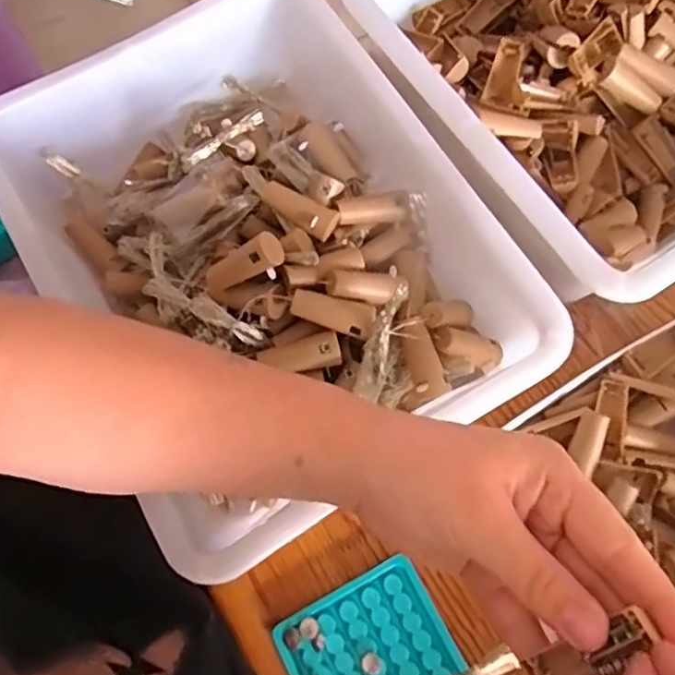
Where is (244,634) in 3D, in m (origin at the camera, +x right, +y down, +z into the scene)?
(-0.060, 0.189, 0.425)

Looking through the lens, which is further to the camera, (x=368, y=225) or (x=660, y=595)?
(x=368, y=225)

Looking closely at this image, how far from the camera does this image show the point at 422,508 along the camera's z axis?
0.869ft

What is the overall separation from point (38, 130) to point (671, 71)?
1.416ft

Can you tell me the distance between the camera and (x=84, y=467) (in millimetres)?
308

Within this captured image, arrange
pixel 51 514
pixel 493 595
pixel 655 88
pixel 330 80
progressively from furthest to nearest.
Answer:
pixel 330 80, pixel 655 88, pixel 51 514, pixel 493 595

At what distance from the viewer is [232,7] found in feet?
1.41

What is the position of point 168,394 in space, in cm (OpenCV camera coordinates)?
(-8.0, 2.6, 30.2)

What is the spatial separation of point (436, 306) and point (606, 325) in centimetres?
15.3

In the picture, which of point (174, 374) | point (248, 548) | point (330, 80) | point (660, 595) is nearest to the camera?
point (660, 595)

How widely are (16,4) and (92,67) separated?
1.09 meters

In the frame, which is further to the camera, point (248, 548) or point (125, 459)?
point (248, 548)

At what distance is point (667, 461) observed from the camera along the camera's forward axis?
0.42 m

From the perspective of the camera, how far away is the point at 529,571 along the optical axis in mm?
243

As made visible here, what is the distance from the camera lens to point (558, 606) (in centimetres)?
23.6

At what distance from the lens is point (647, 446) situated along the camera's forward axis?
0.42 meters

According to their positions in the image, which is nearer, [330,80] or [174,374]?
[174,374]

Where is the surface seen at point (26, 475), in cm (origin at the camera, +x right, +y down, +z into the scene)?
(-15.0, 6.6, 31.0)

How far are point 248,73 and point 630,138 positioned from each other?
0.28m

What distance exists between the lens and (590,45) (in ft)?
1.38

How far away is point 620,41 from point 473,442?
316 millimetres

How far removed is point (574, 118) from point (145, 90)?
29.5cm

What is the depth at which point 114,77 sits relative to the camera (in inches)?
16.59
